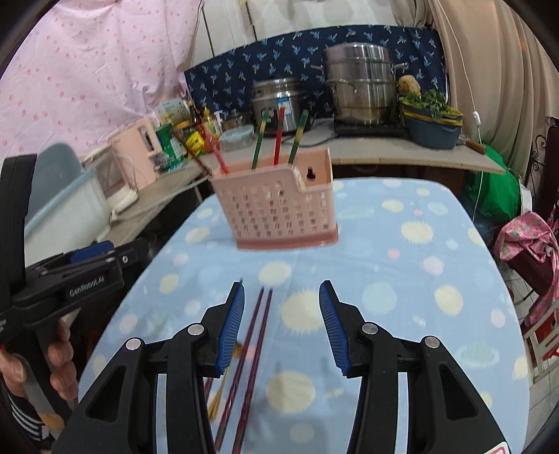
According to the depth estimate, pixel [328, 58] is 58 cm from the camera.
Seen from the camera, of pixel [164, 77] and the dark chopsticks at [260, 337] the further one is pixel [164, 77].
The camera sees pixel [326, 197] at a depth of 31 cm.
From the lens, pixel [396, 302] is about 24 cm away.
